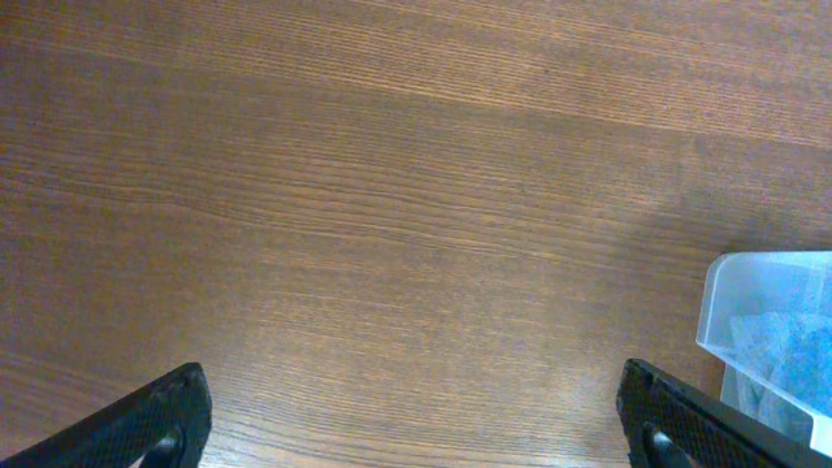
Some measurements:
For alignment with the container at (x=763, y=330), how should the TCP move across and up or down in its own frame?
right: 243 mm / down: 117 mm
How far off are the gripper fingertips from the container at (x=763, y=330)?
about 316 mm
